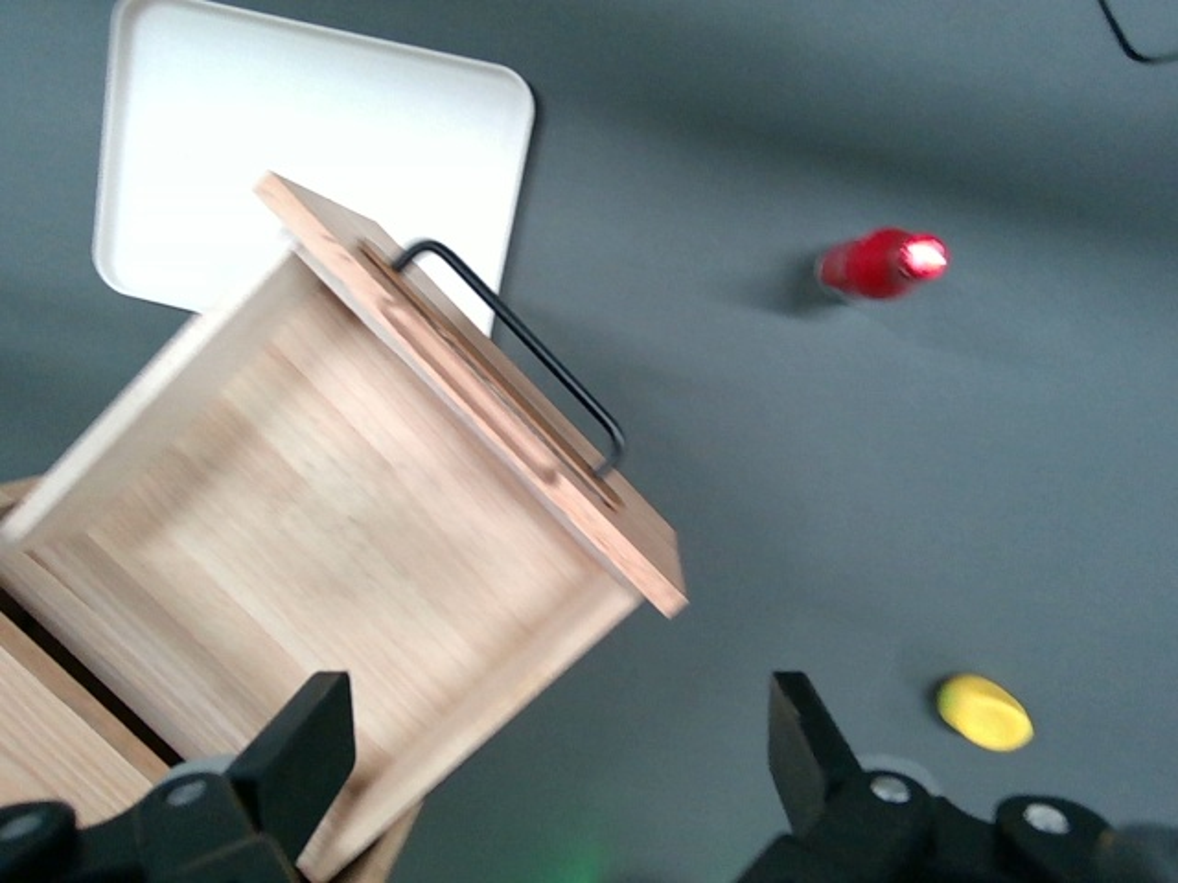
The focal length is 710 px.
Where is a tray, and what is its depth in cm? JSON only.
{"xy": [238, 127], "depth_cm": 63.8}
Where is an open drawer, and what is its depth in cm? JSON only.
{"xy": [350, 532], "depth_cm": 47.8}
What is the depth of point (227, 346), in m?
0.422
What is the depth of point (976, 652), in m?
0.678
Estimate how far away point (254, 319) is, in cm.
41.9
